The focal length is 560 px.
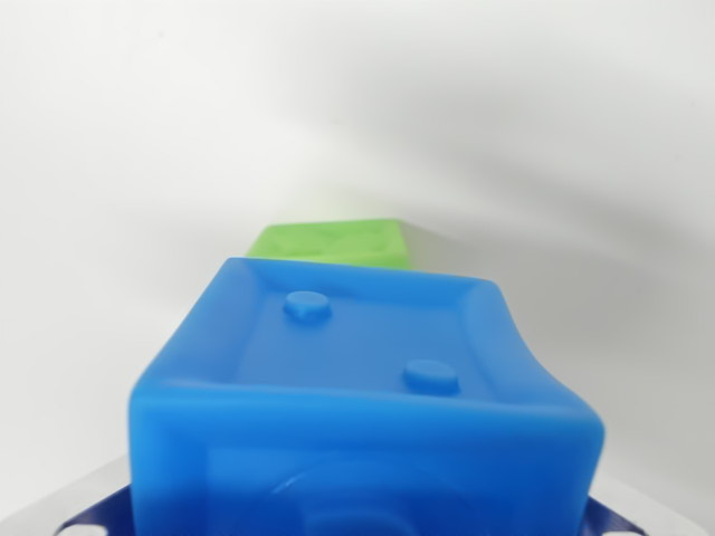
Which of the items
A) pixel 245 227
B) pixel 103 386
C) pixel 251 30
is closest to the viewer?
pixel 251 30

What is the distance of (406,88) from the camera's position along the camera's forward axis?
213 millimetres

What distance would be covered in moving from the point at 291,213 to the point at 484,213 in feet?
0.254

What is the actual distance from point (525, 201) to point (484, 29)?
0.217 ft

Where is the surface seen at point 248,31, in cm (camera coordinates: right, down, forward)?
(-4.3, -8.7, 20.7)

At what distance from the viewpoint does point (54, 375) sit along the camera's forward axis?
247mm

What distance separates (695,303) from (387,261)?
0.144m

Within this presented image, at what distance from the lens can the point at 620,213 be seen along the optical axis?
8.91 inches

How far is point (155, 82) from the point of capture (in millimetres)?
212

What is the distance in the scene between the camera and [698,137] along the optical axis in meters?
0.218

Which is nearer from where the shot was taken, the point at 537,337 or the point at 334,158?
the point at 334,158

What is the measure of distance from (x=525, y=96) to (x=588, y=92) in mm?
23

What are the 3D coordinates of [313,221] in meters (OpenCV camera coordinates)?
(-0.021, -0.019, 0.227)

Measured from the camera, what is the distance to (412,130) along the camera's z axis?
8.54 inches

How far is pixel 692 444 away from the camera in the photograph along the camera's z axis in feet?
0.843

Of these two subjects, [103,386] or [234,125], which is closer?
[234,125]

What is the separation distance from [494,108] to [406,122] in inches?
1.32

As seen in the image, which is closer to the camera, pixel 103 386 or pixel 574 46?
pixel 574 46

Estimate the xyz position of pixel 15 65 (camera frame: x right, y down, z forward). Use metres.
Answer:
(-0.130, -0.076, 0.210)

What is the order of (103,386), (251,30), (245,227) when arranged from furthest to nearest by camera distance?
1. (103,386)
2. (245,227)
3. (251,30)

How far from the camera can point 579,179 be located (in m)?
0.222

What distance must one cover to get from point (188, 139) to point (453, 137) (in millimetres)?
102

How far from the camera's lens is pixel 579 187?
0.223m
